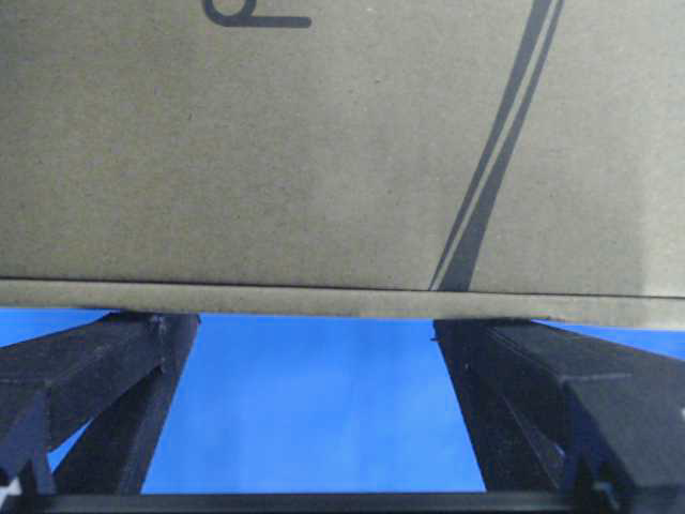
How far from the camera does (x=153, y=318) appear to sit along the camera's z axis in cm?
13.1

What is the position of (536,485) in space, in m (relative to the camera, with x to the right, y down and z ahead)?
(0.037, 0.042, 0.121)

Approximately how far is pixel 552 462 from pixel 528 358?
3.1 centimetres

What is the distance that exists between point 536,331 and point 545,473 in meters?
0.029

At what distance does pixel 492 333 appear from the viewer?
11.8 cm

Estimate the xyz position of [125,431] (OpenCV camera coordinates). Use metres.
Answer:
(-0.039, 0.034, 0.130)

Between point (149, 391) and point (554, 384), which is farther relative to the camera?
point (149, 391)

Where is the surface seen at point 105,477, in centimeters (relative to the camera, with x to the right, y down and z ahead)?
(-4.1, 4.1, 12.3)

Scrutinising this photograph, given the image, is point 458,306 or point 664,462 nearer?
point 664,462

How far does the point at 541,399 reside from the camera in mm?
99

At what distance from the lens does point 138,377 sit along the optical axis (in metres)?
0.126

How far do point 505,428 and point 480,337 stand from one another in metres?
0.019

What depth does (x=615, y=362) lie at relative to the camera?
3.83 inches

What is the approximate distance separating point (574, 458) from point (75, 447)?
8.9 centimetres

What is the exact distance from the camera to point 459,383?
0.142m

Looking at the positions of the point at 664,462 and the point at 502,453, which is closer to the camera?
the point at 664,462

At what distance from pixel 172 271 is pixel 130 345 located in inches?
0.60

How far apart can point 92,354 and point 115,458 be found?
30 millimetres

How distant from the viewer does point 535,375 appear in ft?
0.329

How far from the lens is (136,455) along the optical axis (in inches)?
5.00

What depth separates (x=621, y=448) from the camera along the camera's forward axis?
3.36 inches
